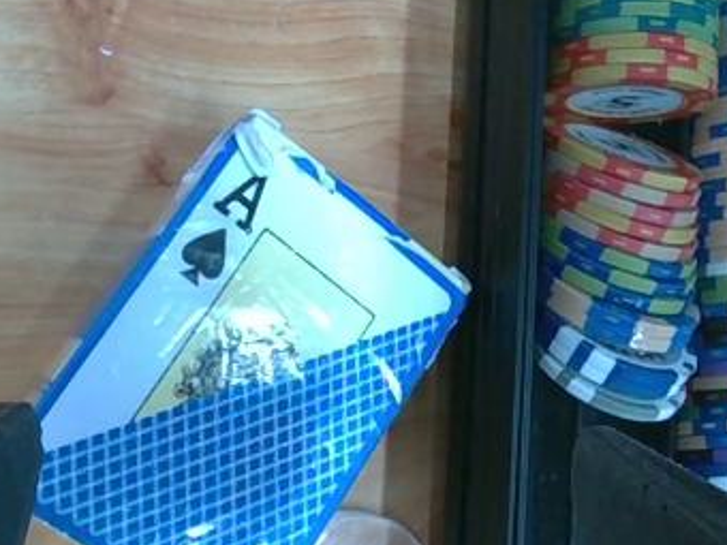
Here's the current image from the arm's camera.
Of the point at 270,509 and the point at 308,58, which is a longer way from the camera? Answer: The point at 308,58
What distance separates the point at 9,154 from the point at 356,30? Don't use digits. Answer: Nine centimetres
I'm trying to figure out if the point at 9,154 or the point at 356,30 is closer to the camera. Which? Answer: The point at 9,154
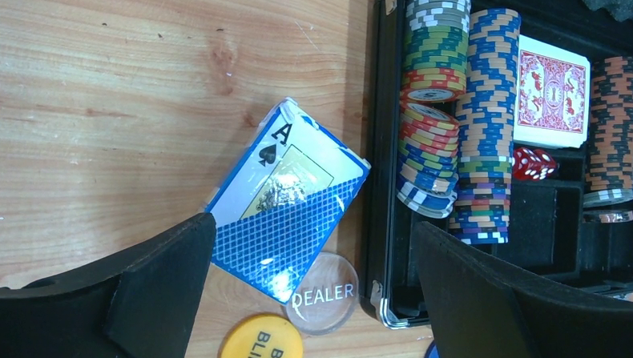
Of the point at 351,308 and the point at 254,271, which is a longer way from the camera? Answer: The point at 351,308
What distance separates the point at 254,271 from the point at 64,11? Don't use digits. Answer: Fifteen centimetres
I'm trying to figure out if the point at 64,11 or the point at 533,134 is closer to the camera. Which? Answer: The point at 64,11
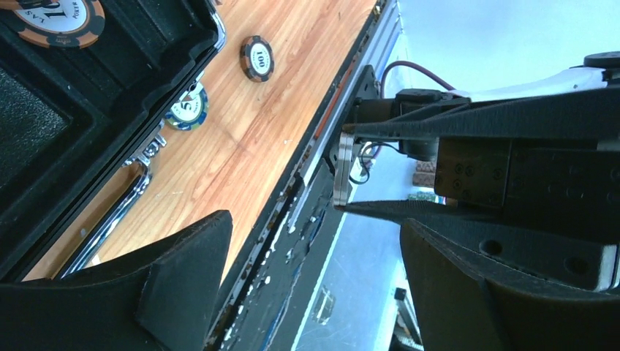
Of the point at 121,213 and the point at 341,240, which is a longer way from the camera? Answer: The point at 341,240
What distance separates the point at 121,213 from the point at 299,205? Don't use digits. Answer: Twenty-one centimetres
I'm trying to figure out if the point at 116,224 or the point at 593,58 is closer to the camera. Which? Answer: The point at 116,224
